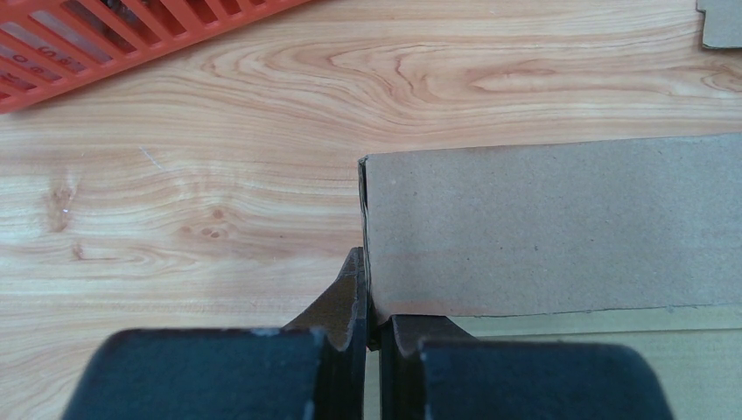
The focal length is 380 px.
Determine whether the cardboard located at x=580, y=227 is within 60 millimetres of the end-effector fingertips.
No.

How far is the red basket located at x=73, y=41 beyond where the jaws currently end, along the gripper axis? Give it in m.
0.103

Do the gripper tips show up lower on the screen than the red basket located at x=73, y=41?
Yes.

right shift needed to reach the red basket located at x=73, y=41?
No.

